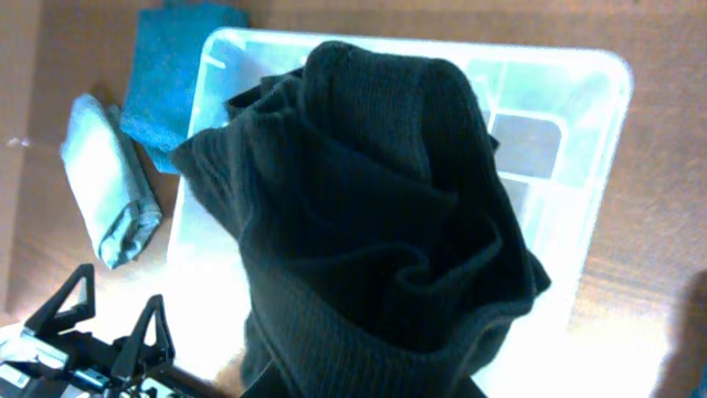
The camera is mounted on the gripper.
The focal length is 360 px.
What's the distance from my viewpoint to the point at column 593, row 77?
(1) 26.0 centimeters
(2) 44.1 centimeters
1
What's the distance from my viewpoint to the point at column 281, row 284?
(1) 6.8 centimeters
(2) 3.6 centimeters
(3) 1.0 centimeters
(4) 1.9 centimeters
1
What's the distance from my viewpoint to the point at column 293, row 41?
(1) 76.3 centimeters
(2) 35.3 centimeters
2
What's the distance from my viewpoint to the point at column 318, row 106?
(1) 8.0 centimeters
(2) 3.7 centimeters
1
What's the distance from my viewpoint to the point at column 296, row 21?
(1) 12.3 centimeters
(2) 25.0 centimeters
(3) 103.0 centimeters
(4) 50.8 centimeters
4
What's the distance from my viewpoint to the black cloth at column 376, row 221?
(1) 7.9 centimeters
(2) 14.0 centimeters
1
